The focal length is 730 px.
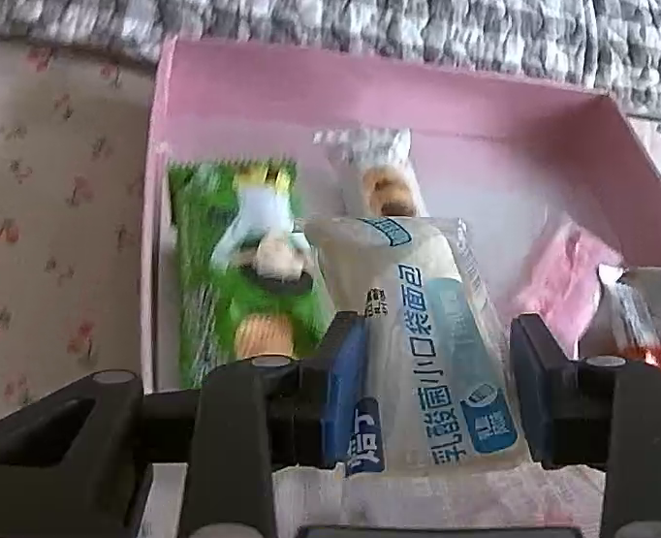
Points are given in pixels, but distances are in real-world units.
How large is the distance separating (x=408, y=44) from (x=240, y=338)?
21.0 cm

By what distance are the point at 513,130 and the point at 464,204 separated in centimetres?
6.2

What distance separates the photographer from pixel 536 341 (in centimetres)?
12.2

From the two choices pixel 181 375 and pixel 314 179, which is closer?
pixel 181 375

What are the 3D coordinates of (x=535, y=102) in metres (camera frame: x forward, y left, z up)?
(0.370, -0.110, 0.089)

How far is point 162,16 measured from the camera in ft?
1.127

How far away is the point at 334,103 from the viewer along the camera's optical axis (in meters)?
0.355

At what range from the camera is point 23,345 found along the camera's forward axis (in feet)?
0.851

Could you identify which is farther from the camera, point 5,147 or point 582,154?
point 582,154

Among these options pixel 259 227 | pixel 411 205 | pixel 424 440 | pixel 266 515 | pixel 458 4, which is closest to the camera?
pixel 266 515

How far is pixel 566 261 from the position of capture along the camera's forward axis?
1.003 ft

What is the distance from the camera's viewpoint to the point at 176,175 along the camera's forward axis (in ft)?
0.910

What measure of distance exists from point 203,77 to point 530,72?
185mm

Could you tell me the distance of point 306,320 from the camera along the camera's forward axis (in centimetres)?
24.4

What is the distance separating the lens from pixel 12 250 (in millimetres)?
283

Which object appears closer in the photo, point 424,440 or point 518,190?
point 424,440

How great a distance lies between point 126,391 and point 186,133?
0.259 metres

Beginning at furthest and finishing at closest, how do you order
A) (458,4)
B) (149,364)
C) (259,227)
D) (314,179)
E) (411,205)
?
(458,4), (314,179), (411,205), (259,227), (149,364)

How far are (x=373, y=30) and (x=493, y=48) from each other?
0.232ft

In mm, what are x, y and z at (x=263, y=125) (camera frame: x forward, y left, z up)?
(353, 34, 70)

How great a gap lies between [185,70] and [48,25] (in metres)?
0.079

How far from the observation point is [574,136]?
0.386 meters

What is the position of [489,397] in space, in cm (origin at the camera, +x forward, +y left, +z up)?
(13.4, -3.0, -2.5)
